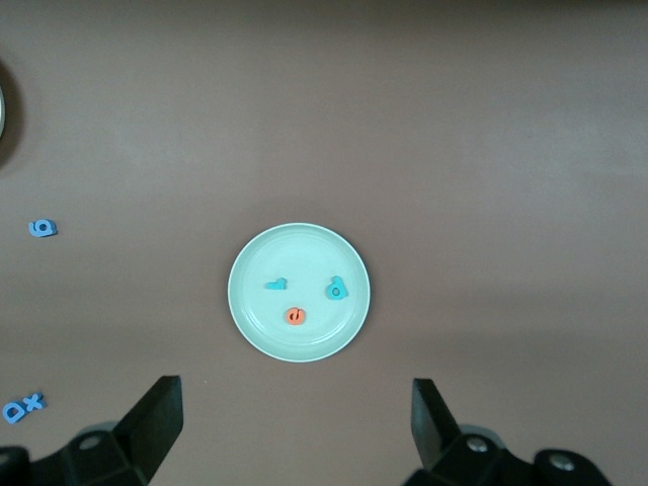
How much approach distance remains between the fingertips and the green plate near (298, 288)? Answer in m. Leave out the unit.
0.400
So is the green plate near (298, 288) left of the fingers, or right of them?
left
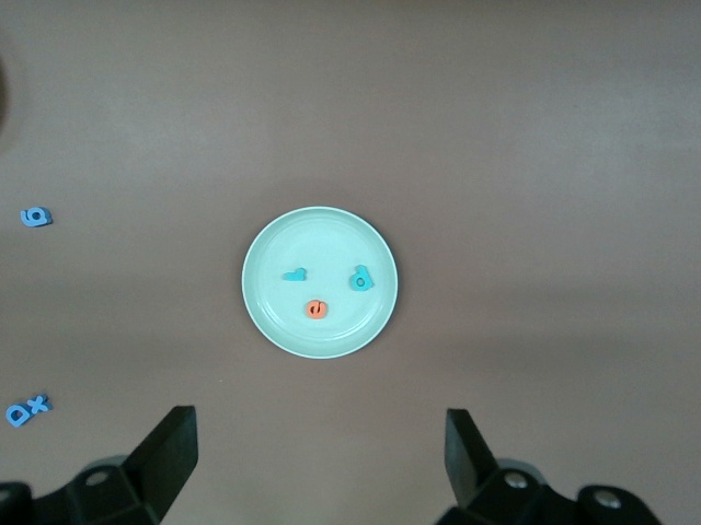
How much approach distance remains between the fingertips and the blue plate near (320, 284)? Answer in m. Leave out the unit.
0.398
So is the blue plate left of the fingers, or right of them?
left
